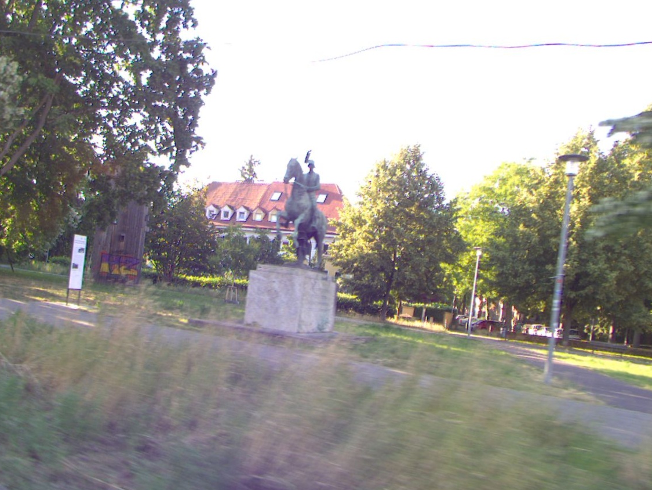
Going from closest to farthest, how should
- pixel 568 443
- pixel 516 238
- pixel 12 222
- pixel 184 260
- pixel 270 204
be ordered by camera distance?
1. pixel 568 443
2. pixel 12 222
3. pixel 516 238
4. pixel 184 260
5. pixel 270 204

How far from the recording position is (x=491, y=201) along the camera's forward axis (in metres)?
55.9

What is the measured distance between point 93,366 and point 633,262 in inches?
1413

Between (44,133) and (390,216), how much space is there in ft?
76.9

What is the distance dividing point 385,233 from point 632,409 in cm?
2915

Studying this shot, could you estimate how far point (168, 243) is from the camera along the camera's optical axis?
52481 millimetres

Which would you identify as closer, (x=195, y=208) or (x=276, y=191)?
(x=195, y=208)

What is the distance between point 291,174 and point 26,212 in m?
15.5

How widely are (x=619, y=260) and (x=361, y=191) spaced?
16.8 metres

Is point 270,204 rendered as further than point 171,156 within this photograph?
Yes

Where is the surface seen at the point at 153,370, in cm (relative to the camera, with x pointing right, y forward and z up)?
(-204, 651, -142)

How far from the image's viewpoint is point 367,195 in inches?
1576

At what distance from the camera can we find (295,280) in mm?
15486

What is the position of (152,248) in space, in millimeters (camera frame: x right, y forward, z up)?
(-17116, 55272, -345)

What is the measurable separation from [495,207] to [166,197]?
4339cm

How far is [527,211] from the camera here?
36.0 meters

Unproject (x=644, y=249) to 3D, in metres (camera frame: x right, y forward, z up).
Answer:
(17.97, 34.44, -0.35)

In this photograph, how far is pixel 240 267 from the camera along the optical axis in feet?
125

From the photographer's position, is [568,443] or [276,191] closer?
[568,443]

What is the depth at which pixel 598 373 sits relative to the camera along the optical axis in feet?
63.1

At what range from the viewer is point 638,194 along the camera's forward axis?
6270 millimetres

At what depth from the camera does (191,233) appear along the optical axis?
52425mm

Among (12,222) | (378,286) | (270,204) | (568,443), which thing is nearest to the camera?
(568,443)
